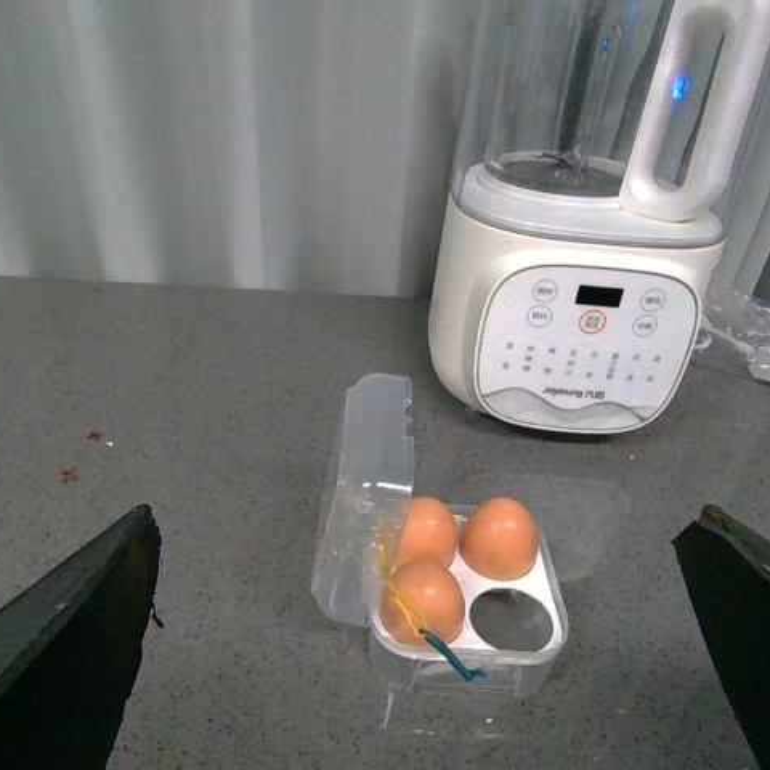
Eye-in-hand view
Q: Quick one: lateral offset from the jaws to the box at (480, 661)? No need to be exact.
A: right: 45 mm
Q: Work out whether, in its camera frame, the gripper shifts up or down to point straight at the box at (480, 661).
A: down
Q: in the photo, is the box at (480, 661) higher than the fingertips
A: no
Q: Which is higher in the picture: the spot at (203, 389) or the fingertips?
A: the spot at (203, 389)
